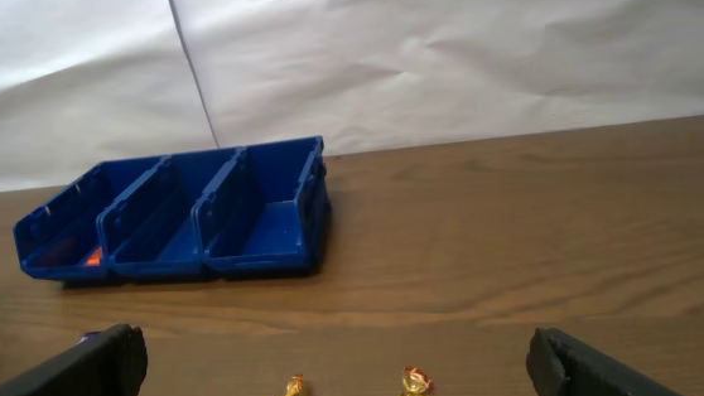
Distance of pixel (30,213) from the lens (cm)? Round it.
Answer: 40 cm
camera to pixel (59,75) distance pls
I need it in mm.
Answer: 581 mm
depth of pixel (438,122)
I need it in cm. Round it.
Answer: 58 cm
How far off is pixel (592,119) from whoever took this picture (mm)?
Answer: 578 mm
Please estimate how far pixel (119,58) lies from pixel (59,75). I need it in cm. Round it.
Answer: 10 cm
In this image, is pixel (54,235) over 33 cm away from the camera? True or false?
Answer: true
